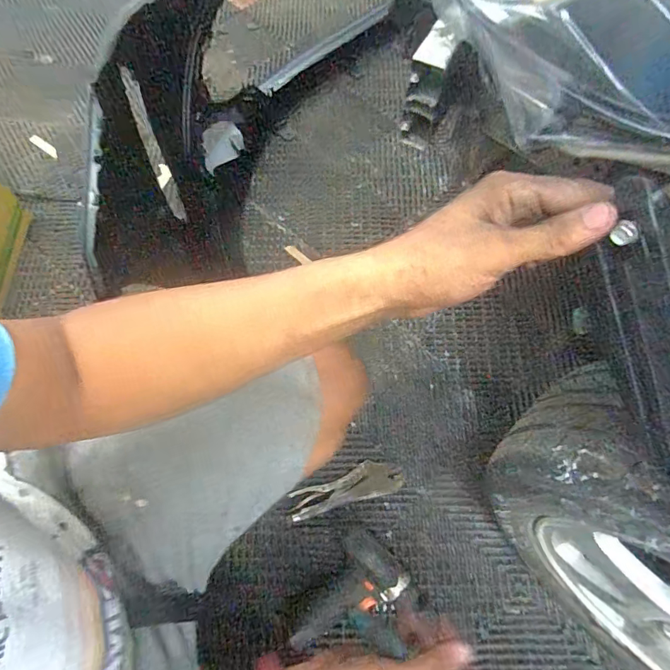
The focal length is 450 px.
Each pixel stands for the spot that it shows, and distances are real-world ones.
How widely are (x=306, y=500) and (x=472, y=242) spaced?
0.63m

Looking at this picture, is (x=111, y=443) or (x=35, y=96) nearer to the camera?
(x=111, y=443)

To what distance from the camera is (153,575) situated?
44.7 cm

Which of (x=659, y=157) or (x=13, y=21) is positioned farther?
(x=13, y=21)

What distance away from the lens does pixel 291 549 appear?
0.74 metres

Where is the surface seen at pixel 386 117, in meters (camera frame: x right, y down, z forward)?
(0.128, -0.541, 1.125)

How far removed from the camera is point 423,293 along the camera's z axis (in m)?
0.27

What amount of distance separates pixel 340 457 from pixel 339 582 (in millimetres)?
198

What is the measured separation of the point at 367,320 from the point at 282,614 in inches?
23.23

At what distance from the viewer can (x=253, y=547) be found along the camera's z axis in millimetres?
744

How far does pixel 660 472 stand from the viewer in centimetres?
35.6

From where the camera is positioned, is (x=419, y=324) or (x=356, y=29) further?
(x=356, y=29)

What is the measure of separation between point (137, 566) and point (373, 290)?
1.213ft

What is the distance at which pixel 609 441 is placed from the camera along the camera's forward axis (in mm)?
407

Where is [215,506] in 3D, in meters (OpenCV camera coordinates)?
(-0.120, 0.173, 0.455)

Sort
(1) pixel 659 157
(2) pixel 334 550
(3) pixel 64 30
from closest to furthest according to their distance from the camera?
(1) pixel 659 157 < (2) pixel 334 550 < (3) pixel 64 30

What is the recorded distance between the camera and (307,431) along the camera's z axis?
48.1 centimetres

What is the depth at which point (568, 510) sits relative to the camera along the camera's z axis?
448mm

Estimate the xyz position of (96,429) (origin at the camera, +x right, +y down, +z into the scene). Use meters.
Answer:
(-0.172, 0.069, 0.327)

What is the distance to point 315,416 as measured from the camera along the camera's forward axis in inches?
19.10

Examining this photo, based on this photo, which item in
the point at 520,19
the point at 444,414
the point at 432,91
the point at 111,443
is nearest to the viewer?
the point at 520,19

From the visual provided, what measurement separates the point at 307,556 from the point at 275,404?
0.39m

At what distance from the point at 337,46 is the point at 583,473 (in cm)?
112.2
